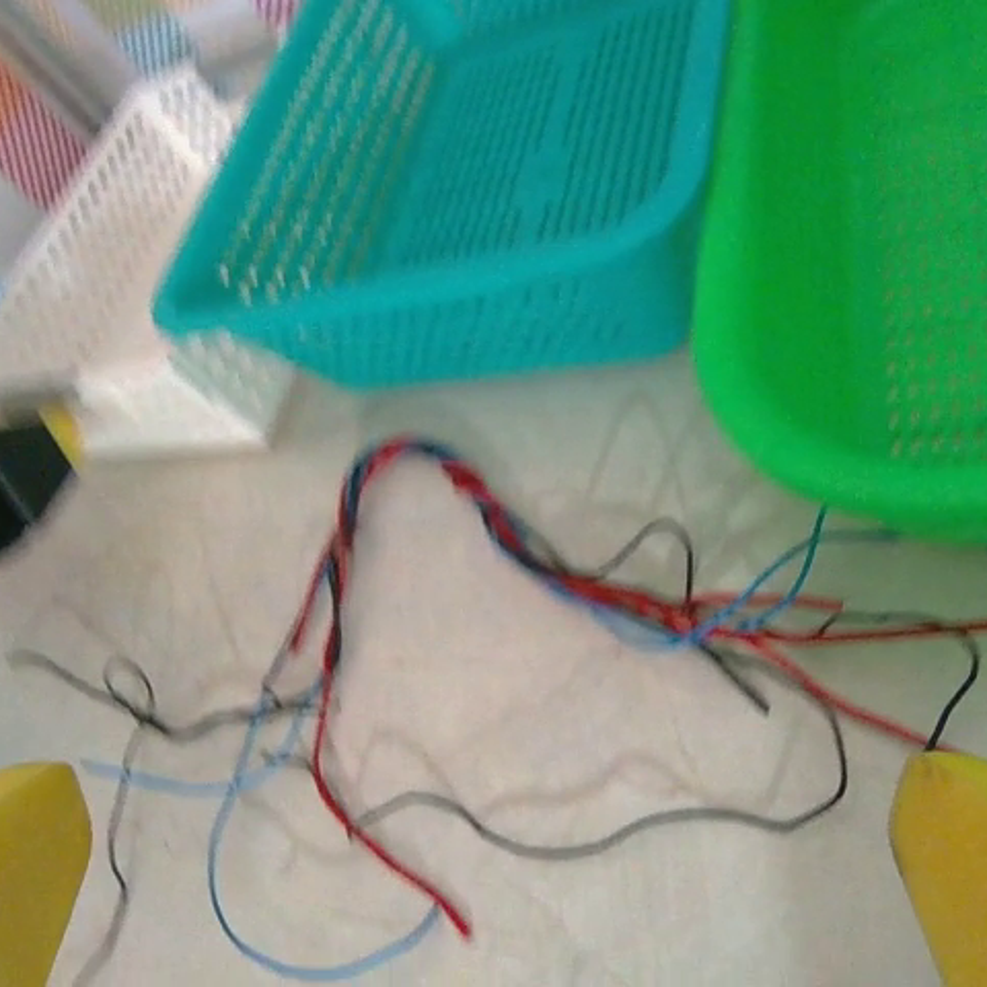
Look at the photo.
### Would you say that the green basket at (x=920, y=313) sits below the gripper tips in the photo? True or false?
False

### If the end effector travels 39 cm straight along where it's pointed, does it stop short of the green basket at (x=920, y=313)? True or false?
False

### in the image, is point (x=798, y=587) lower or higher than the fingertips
Higher

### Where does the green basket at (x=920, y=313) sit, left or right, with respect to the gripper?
Right

